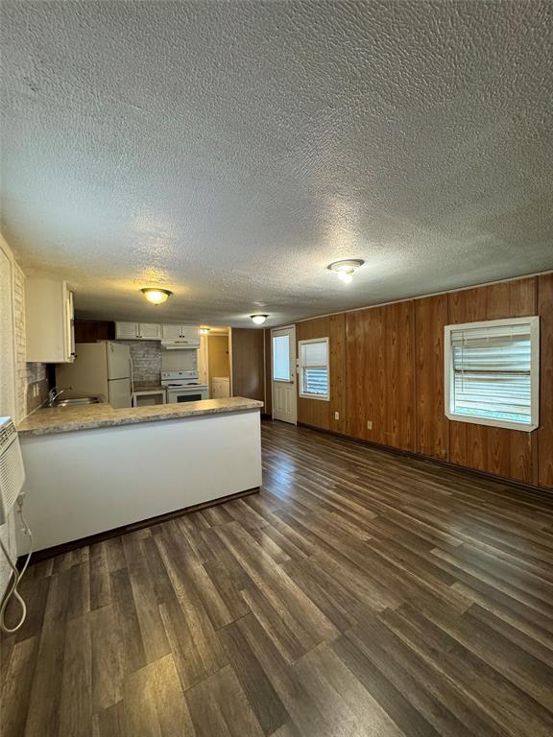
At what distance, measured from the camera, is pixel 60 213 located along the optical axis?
1.58m

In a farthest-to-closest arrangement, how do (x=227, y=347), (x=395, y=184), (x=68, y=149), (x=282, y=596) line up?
(x=227, y=347) → (x=282, y=596) → (x=395, y=184) → (x=68, y=149)

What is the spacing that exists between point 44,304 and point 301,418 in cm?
475

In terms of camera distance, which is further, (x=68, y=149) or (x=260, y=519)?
(x=260, y=519)

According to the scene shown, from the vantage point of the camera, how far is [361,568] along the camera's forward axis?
196cm

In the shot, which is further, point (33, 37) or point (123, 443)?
point (123, 443)

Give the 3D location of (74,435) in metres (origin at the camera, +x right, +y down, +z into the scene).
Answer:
(-1.55, 0.51, 2.23)

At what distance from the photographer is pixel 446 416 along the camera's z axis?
12.2 ft

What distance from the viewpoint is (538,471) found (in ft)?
9.91

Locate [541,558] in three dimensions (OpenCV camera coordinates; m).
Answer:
(1.86, 1.33, 2.03)

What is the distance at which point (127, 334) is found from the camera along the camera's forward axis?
5484 millimetres

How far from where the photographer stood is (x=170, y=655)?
1389 millimetres

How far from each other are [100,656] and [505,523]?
9.84 feet

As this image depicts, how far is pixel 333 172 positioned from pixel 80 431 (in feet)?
7.95

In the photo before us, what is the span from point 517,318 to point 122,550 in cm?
430

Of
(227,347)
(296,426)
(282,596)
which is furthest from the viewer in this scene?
(227,347)

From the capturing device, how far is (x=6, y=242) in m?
1.90

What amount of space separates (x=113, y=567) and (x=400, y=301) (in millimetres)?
4356

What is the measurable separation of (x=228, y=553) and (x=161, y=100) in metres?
2.52

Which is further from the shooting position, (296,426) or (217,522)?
(296,426)

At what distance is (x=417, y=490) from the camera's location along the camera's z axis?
310 centimetres

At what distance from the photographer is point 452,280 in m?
3.15

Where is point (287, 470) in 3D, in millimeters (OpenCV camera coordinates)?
(143, 1320, 3750)
